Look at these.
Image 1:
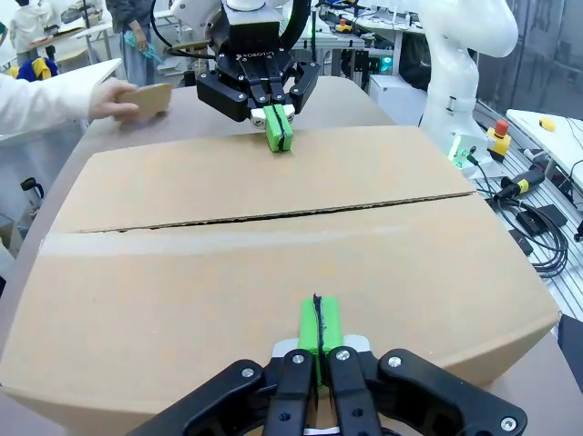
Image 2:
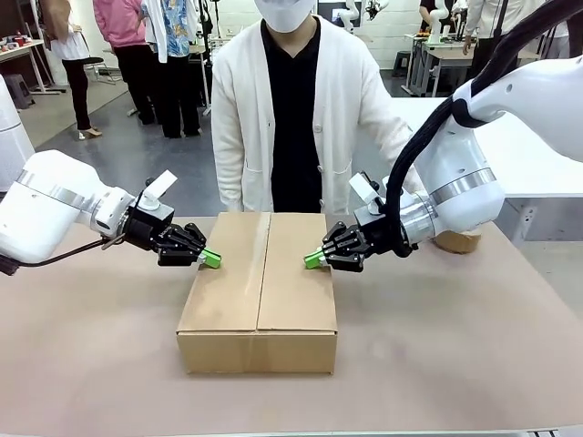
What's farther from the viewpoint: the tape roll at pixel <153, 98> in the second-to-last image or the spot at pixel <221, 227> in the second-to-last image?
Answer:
tape roll at pixel <153, 98> in the second-to-last image
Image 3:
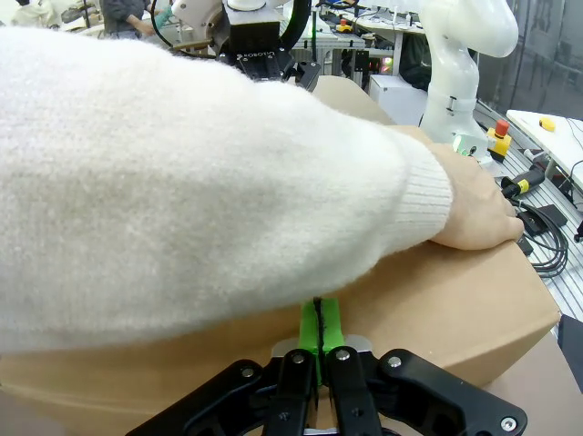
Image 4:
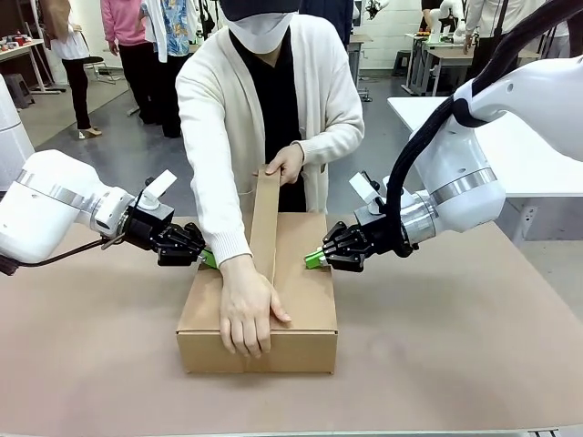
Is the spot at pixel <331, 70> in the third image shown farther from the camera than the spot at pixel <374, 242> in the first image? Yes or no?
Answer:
yes
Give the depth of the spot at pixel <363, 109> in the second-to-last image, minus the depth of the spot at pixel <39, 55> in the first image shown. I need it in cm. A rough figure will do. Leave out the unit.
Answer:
-201
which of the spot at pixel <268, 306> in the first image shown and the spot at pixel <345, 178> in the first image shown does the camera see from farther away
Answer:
spot at pixel <345, 178> in the first image shown
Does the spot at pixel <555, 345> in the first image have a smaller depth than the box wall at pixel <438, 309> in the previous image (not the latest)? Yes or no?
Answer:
no
